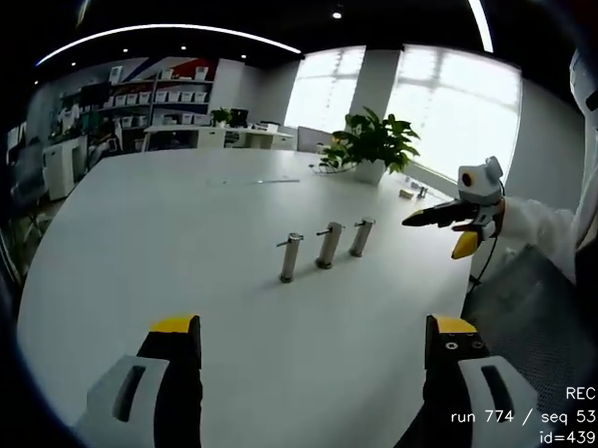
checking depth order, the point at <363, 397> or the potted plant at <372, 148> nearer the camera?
the point at <363, 397>
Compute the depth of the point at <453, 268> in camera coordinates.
35.4cm
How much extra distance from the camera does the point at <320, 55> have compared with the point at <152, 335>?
298.1cm
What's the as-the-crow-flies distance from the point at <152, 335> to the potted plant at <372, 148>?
92.0cm
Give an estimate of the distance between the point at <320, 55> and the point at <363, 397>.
459.7cm
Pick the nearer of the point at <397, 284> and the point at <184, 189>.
the point at <397, 284>
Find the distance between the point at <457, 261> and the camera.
38.8cm
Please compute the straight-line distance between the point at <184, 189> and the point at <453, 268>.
65.4cm
